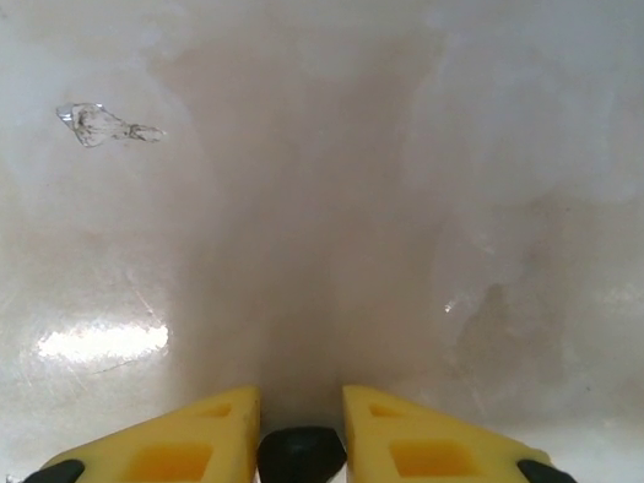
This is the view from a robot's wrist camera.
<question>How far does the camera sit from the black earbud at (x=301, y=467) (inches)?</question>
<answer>3.5 inches</answer>
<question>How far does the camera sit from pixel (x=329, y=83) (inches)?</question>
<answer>3.0 inches</answer>
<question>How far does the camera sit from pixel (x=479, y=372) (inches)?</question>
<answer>3.6 inches</answer>
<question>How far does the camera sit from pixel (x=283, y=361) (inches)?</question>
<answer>3.6 inches</answer>
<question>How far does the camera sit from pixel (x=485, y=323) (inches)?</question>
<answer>3.5 inches</answer>
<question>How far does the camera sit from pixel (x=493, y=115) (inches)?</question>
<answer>3.1 inches</answer>
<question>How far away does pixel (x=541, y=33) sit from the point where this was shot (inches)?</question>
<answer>2.9 inches</answer>
